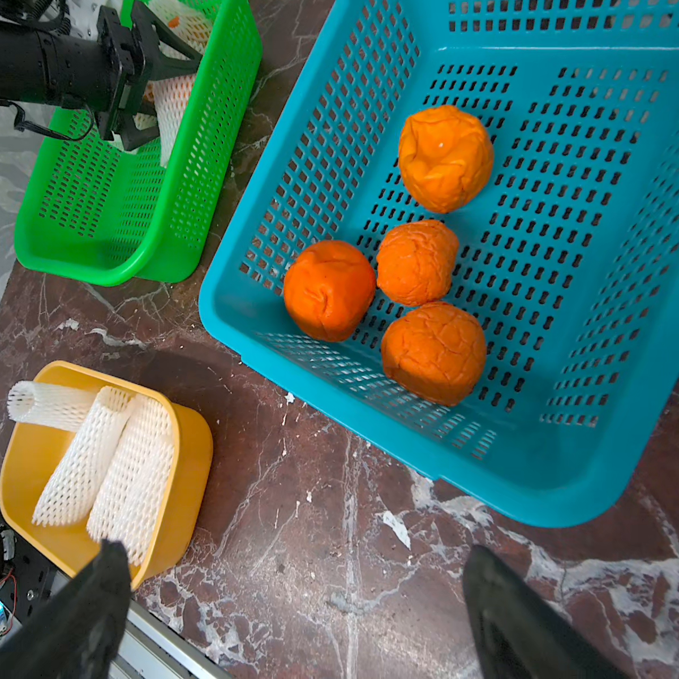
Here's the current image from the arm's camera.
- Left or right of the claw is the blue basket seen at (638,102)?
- right
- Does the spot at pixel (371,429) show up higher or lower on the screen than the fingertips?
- higher
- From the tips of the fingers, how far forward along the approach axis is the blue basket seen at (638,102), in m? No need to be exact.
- ~0.25 m
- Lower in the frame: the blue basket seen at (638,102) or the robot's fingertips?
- the robot's fingertips
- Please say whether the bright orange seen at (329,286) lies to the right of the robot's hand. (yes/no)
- yes
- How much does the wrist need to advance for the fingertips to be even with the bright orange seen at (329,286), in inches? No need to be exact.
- ~8 in
